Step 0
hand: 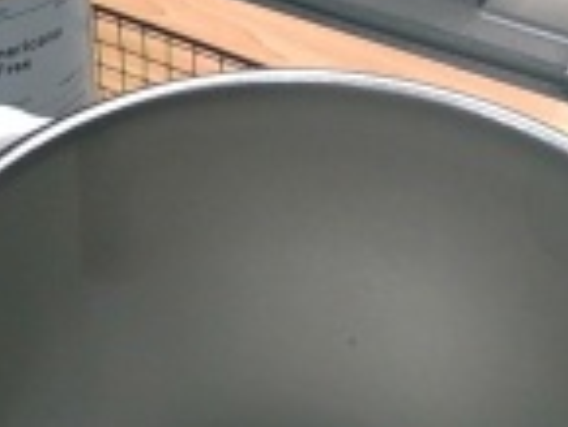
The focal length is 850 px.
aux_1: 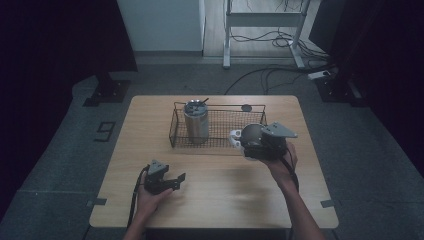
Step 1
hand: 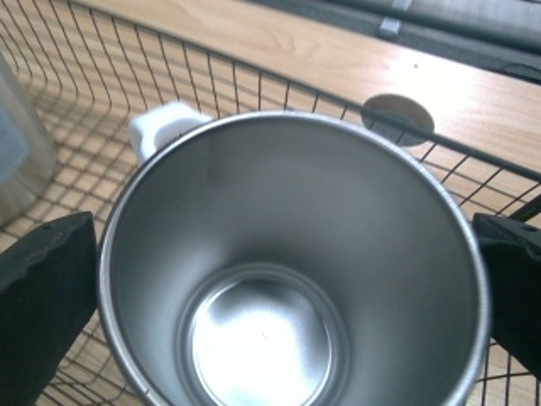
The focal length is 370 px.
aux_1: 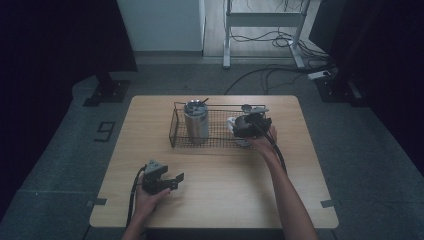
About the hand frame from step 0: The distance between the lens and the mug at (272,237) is 4.1 inches.
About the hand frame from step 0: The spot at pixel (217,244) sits 4.0 inches from the camera.
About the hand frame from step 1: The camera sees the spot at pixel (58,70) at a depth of 10.2 inches.
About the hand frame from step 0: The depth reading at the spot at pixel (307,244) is 4.1 inches.
